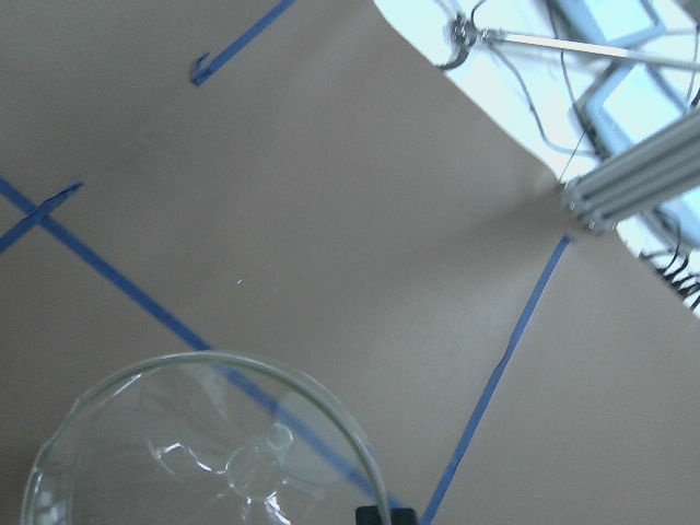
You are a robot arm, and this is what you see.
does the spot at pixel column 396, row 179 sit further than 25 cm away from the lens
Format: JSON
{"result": true}
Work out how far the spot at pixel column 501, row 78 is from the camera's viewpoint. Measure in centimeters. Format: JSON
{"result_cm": 77.5}
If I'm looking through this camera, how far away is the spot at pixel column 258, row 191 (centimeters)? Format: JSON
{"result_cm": 45.7}
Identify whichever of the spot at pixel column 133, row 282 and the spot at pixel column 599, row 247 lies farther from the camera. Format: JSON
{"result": "spot at pixel column 599, row 247"}
